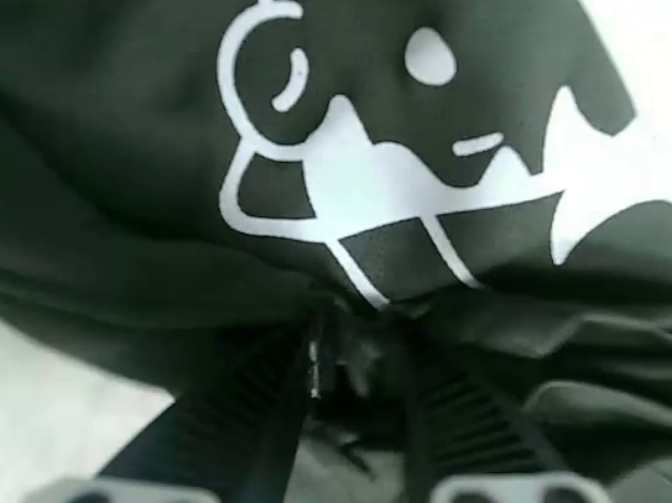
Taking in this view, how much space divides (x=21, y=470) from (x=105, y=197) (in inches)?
3.12

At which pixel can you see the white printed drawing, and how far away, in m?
[366, 174], 0.115 m

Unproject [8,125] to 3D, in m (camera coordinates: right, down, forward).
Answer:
(-0.065, -0.025, 0.116)

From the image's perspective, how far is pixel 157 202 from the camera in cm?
12.0

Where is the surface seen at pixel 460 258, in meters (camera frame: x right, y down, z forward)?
(0.027, 0.002, 0.117)

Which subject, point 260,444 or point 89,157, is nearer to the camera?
point 260,444

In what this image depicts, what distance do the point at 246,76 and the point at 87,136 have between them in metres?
0.034

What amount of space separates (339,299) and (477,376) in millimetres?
34

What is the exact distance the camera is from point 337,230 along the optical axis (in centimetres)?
11.9

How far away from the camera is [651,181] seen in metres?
0.110

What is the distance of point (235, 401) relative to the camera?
0.101 m

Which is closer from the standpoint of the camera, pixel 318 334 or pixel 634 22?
pixel 634 22

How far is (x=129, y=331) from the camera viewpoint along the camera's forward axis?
130mm

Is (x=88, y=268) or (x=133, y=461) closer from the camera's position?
(x=133, y=461)

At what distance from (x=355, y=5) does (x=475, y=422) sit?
3.06 inches

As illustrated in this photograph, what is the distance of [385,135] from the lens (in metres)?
0.112

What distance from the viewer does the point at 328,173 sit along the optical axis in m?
0.115

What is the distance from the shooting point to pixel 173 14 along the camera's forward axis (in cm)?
10.6
